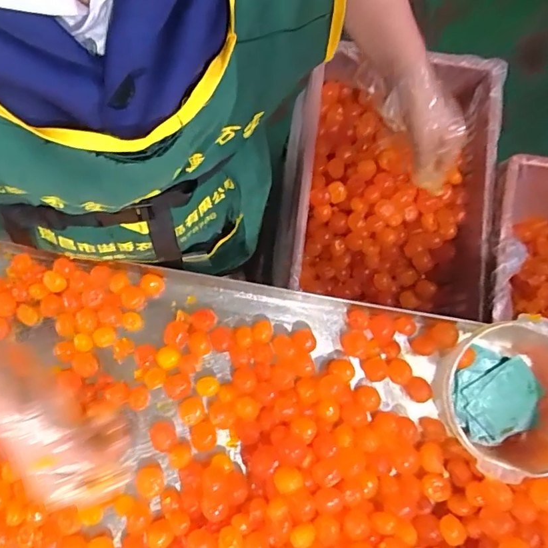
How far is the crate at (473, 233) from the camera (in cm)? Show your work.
Edge pixels: (435, 51), (435, 311)
Actual span ≈ 43.0 cm
Span in the image = 311 − 51 = 260 px
Focal length ≈ 470 px
Depth = focal length × actual span / span in the image = 470 × 43.0 / 260 = 77.7 cm
